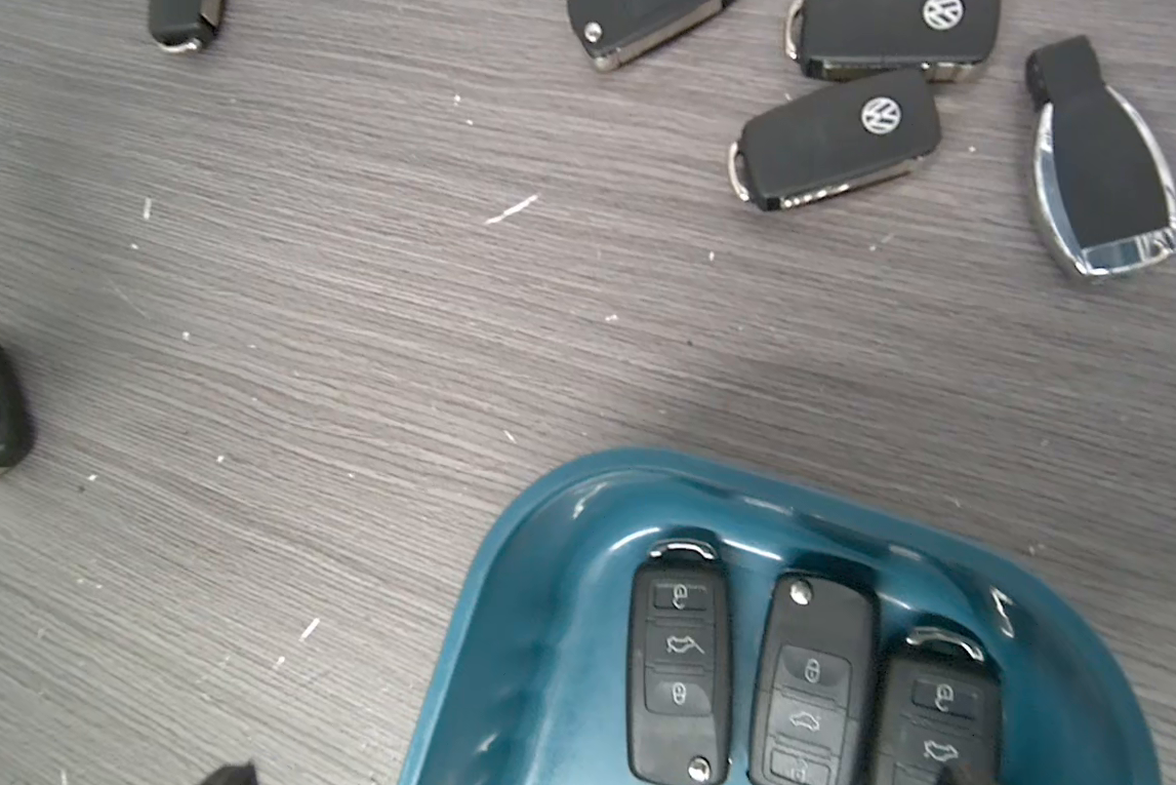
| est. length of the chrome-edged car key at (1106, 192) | 74mm |
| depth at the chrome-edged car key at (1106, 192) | 211mm |
